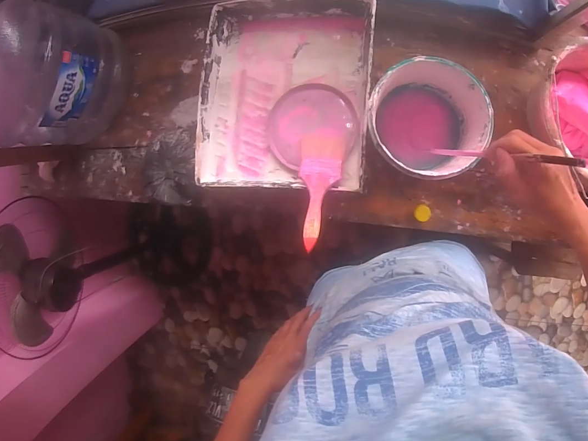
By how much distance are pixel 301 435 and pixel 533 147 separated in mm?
322

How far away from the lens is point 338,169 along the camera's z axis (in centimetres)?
52.1

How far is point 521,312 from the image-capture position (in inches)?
48.47

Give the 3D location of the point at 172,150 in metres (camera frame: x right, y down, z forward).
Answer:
(-0.233, -0.132, 0.603)

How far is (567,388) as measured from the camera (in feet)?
0.460

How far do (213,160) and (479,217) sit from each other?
48.9 cm

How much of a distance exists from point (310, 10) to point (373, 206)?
0.374 metres

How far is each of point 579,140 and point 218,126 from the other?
25.09 inches

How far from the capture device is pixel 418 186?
560 mm

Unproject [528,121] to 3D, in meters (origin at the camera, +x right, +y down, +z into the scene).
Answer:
(0.410, -0.192, 0.489)

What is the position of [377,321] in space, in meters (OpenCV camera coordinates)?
(0.080, 0.099, 0.316)

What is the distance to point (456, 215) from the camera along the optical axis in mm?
555

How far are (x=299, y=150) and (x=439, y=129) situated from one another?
0.237m

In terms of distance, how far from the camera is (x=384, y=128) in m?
0.539

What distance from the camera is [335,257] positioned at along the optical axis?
1428 mm

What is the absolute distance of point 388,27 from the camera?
50.9 cm

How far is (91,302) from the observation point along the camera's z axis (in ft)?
3.339
